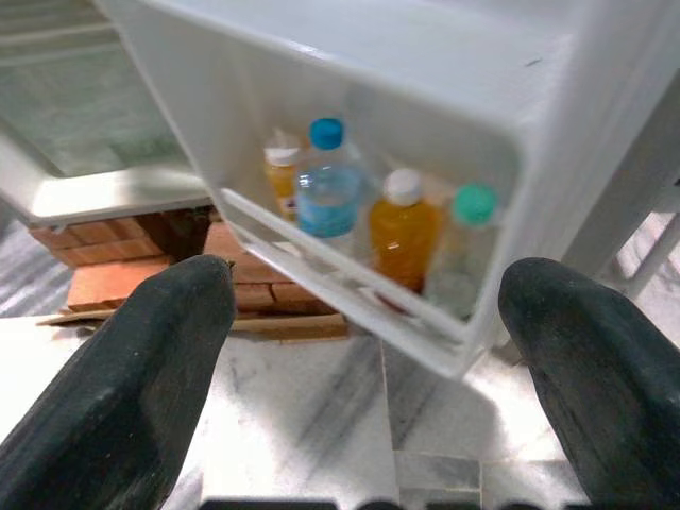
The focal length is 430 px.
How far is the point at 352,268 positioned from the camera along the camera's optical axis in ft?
1.387

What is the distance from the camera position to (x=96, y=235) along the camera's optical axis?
810 mm

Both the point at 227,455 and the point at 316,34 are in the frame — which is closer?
the point at 316,34

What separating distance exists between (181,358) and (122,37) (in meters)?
0.359

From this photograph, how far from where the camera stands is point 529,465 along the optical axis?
2.174 feet

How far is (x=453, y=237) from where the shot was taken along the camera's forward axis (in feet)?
1.223

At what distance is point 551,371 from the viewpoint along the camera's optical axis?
8.3 centimetres

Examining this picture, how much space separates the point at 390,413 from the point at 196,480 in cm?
33.6

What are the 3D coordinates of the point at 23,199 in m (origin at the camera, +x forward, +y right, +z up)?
(0.715, -0.524, 0.092)

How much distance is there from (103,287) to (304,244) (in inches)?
23.30

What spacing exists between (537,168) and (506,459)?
60.7 centimetres

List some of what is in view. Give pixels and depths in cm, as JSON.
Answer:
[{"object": "white cap", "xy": [403, 187], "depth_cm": 35.9}, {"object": "green cap", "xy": [475, 203], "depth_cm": 32.4}, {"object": "blue label", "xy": [326, 218], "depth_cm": 42.4}, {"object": "marble floor", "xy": [308, 403], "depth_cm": 75.1}]

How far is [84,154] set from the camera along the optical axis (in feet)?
2.394

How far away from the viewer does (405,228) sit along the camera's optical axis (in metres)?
0.380

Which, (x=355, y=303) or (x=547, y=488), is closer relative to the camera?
(x=355, y=303)

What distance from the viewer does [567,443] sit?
7.9cm

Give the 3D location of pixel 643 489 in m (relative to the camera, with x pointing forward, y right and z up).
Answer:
(0.061, 0.042, -0.033)

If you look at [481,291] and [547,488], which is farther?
[547,488]
